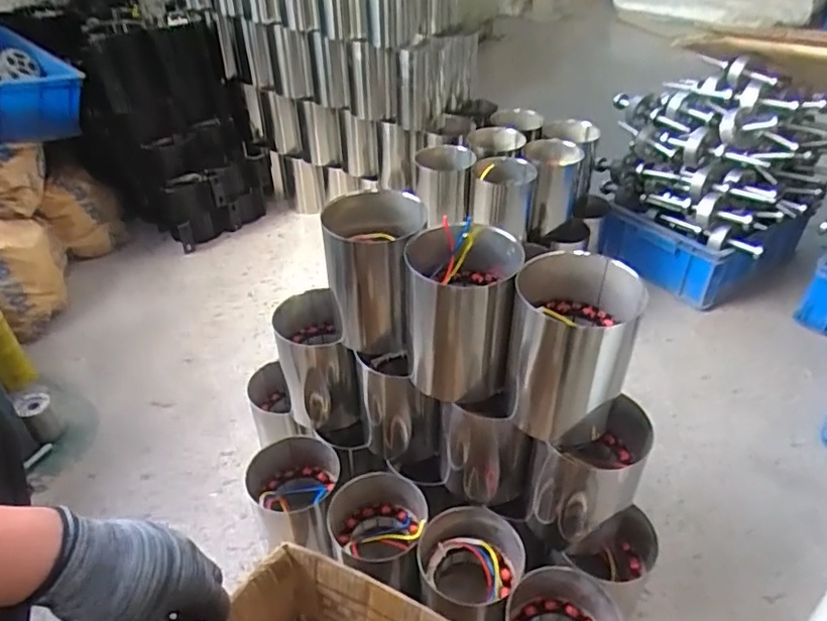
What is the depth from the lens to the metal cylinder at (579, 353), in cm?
63.6
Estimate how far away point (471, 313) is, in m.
0.634
